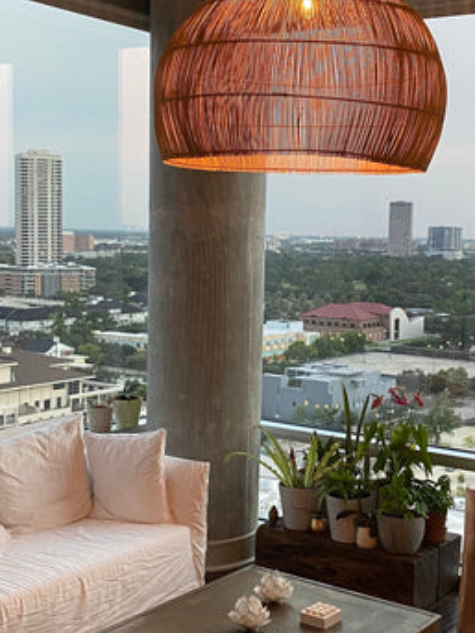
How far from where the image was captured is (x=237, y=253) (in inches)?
194

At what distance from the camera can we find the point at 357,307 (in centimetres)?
525

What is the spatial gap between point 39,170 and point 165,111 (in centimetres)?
222

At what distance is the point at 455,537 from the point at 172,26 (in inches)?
109

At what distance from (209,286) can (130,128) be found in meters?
1.00

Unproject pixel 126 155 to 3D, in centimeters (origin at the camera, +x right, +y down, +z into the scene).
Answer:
(-57, -83, 525)

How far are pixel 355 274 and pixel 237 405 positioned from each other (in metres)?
0.95

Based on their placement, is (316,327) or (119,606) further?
(316,327)

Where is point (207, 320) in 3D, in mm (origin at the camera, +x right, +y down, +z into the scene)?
(-142, 20, 4887)

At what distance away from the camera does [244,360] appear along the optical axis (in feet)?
16.4

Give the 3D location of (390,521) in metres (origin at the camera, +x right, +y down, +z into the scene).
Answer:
(0.69, 0.92, 4.43)

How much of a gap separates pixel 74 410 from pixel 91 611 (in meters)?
1.42

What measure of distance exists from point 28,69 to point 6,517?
6.76ft

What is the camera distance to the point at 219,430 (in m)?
4.94

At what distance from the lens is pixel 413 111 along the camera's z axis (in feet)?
8.71

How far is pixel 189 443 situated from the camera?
194 inches

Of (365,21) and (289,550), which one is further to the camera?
(289,550)

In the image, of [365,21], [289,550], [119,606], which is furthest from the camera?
[289,550]

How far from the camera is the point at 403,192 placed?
5.09 m

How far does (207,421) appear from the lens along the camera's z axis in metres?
4.92

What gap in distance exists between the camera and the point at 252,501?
5124 millimetres

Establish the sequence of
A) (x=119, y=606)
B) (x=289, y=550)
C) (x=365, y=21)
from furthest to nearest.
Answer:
(x=289, y=550) → (x=119, y=606) → (x=365, y=21)

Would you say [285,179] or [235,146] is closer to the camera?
[235,146]
